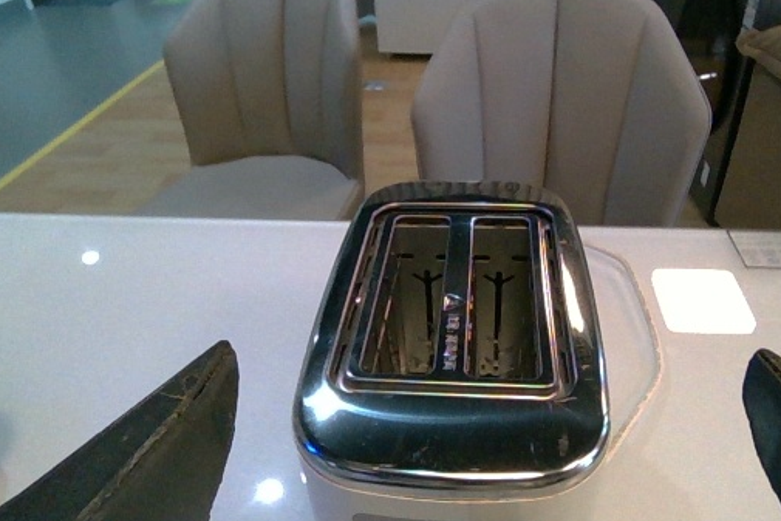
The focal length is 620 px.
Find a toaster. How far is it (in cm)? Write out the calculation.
Location: (450, 416)
Edges: (297, 388), (607, 388)
Apparent size = 607 - 297 = 310 px
Physical size: about 15.0 cm
Depth = focal length * physical size / apparent size = 620 * 15.0 / 310 = 30.0 cm
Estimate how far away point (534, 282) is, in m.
0.362
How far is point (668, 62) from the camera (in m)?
1.011
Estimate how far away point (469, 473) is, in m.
0.258
